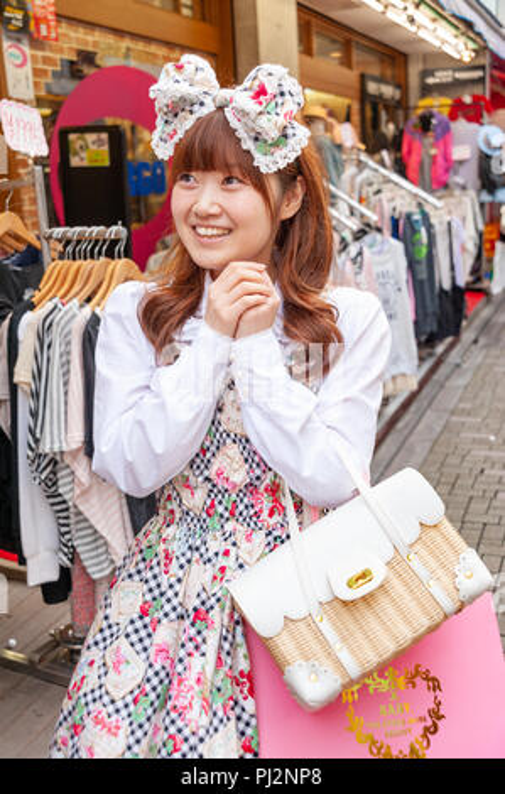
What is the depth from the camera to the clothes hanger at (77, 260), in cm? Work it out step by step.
Edges: (75, 227), (69, 300)
Real span parallel to the image plane ≈ 24.6 cm
Apparent span = √((75 - 69)² + (300 - 227)²) = 73 px
Focal length ≈ 820 px
Distance from the camera = focal length × real span / apparent span = 820 × 24.6 / 73 = 276.3 cm
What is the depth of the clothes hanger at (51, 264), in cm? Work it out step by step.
Edges: (55, 227), (42, 306)
Real span parallel to the image plane ≈ 27.3 cm
Apparent span = √((55 - 42)² + (306 - 227)²) = 80 px
Distance from the camera = focal length × real span / apparent span = 820 × 27.3 / 80 = 279.8 cm
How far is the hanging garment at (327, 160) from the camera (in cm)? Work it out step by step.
Edges: (320, 135), (338, 186)
Real span parallel to the image plane ≈ 40.4 cm
Apparent span = √((338 - 320)² + (186 - 135)²) = 54 px
Distance from the camera = focal length × real span / apparent span = 820 × 40.4 / 54 = 613.5 cm
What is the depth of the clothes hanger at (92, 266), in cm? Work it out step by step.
Edges: (88, 227), (83, 303)
Real span parallel to the image plane ≈ 25.0 cm
Apparent span = √((88 - 83)² + (303 - 227)²) = 76 px
Distance from the camera = focal length × real span / apparent span = 820 × 25.0 / 76 = 269.7 cm
